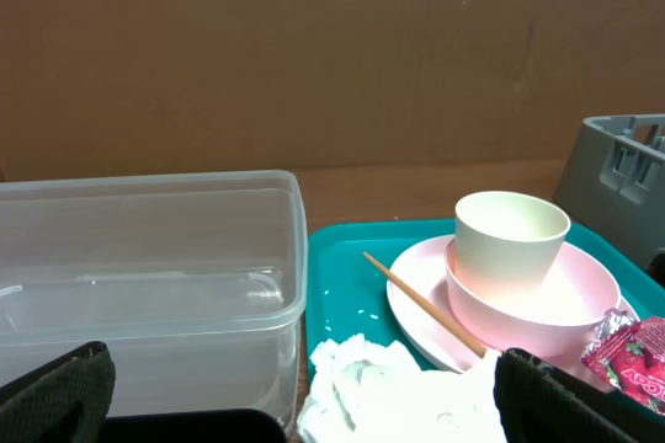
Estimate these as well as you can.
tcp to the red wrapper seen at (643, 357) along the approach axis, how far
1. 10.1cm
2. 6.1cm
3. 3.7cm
1
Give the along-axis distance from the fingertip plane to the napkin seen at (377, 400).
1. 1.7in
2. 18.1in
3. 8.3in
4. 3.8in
4
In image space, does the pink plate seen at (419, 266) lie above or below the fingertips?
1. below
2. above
2
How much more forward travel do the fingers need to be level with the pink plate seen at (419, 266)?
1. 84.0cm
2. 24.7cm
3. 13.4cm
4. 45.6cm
2
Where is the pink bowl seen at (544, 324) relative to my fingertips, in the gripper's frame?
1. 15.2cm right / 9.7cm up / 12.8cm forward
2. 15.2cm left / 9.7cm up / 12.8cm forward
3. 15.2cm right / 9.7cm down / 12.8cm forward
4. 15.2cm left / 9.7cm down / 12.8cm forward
3
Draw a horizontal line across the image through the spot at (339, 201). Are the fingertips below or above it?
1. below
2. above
1
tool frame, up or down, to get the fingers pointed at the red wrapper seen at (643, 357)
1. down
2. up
1
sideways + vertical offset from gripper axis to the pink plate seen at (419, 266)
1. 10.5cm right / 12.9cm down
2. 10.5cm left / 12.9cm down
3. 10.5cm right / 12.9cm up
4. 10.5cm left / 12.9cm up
1
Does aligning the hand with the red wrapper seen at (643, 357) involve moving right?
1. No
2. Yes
2
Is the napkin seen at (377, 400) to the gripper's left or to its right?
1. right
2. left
1
